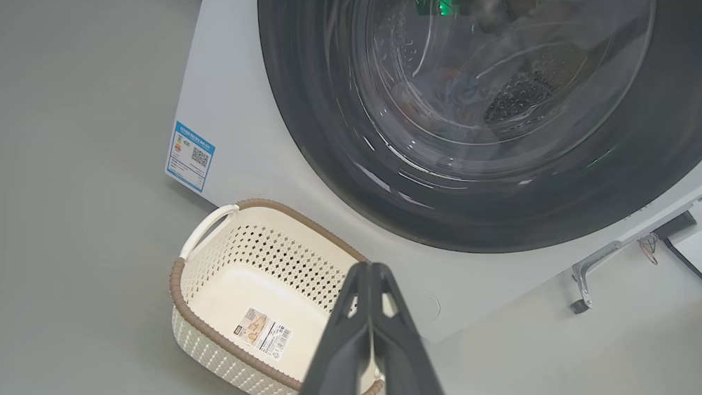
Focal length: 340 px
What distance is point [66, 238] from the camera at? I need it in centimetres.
40

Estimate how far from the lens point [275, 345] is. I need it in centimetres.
47

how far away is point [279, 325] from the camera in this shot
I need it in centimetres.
49

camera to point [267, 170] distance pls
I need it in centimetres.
49

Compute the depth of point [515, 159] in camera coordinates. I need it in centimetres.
40

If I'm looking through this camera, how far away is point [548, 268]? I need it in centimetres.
45

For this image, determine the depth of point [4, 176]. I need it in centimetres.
39

